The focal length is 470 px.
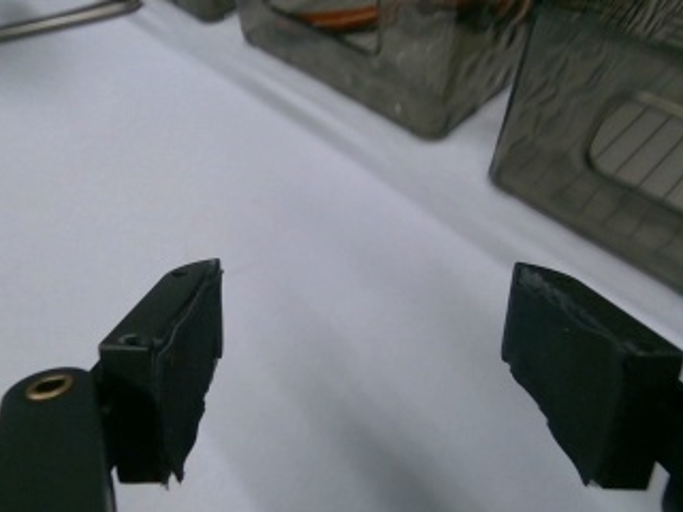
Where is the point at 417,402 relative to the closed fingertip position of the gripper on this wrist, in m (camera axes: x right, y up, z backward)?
(0.021, -0.041, -0.038)

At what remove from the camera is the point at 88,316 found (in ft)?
0.576

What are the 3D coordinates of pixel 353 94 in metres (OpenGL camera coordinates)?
(0.006, 0.082, -0.236)

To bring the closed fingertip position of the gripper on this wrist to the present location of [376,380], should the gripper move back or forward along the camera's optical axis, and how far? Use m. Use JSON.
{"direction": "forward", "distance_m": 0.043}

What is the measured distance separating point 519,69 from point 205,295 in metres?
0.139

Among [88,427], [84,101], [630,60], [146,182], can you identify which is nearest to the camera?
[88,427]

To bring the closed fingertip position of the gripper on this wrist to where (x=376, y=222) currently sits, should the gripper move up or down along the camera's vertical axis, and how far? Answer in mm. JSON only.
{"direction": "up", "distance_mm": 20}

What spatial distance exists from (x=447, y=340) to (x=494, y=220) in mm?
58

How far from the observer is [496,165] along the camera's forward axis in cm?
19.6

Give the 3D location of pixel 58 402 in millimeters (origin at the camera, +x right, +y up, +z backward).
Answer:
(-39, -20, -61)

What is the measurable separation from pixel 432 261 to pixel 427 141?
6.8 cm

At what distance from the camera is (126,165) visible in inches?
8.81

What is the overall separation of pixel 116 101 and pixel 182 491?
0.699ft

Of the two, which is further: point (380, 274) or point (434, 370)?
point (380, 274)

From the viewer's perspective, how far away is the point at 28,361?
0.165 m

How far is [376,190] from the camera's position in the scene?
20.5cm

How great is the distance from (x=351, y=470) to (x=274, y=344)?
1.95 inches

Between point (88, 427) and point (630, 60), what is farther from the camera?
point (630, 60)

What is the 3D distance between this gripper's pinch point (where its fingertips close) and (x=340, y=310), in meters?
0.061

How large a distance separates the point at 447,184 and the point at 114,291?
0.146 meters

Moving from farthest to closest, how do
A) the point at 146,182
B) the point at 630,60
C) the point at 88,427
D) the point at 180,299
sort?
the point at 146,182 > the point at 630,60 > the point at 180,299 > the point at 88,427

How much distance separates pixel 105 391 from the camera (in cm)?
6.5

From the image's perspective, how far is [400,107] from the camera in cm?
21.7

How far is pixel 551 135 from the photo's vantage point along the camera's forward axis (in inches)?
6.71

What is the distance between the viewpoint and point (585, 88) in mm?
152

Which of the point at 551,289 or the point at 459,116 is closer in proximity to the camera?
the point at 551,289

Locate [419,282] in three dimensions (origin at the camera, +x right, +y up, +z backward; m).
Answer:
(0.029, -0.010, -0.177)
